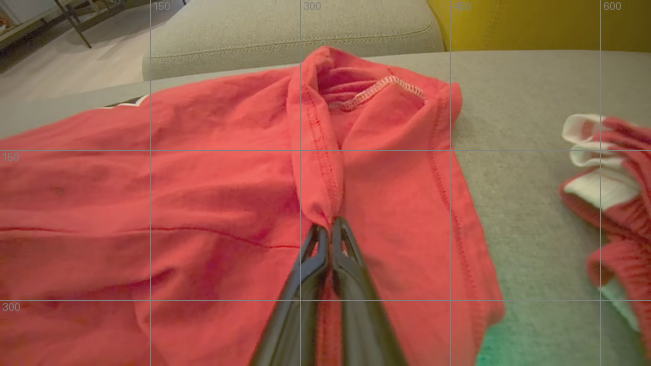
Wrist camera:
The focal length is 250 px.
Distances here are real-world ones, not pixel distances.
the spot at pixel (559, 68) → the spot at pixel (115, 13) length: 324.2 centimeters.
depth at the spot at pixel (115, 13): 212.6 centimeters.
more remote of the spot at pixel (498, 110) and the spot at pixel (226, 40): The spot at pixel (226, 40).
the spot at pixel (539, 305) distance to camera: 10.9 centimeters.
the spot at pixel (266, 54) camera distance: 42.0 centimeters.
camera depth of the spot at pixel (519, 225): 13.1 centimeters.
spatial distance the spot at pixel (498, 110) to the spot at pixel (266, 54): 37.3 centimeters.
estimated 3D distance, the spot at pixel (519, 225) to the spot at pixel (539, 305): 4.1 centimeters.
